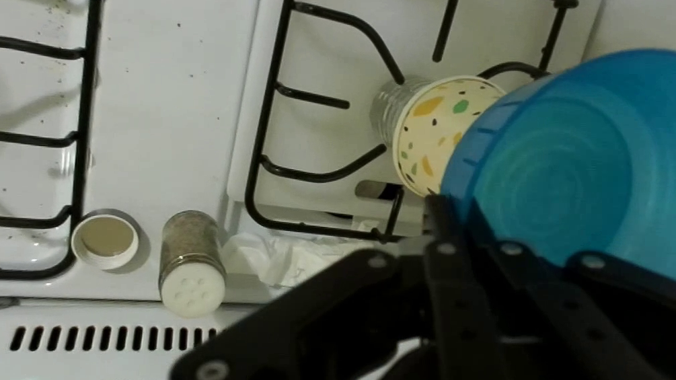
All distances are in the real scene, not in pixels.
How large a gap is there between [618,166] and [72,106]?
0.35m

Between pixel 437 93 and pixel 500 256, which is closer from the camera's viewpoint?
pixel 500 256

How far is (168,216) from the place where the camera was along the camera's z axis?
39.1 cm

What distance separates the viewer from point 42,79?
14.01 inches

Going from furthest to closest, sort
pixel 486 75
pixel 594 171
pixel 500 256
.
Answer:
pixel 486 75
pixel 594 171
pixel 500 256

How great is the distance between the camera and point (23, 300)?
0.38m

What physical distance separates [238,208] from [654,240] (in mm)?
294

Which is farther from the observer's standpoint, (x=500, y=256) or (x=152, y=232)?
(x=152, y=232)

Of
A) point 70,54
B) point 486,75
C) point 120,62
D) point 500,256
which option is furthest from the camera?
point 486,75

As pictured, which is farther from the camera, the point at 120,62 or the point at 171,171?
the point at 171,171

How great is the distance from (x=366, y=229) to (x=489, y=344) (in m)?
0.35

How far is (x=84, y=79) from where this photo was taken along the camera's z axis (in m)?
0.34

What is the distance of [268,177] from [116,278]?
0.465ft

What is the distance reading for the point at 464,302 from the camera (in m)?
0.10

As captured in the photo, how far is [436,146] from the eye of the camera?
0.27m

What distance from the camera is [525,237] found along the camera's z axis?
0.692ft

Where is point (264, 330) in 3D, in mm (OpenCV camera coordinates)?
(-14, 27, 97)

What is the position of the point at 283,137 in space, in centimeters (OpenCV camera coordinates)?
(-4.2, -4.1, 38.2)

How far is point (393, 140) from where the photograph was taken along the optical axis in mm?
312

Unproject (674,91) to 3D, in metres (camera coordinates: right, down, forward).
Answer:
(0.123, -0.036, 0.175)

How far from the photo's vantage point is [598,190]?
208 millimetres

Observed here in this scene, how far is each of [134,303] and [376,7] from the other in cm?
30.3

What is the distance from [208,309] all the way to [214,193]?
10.2cm
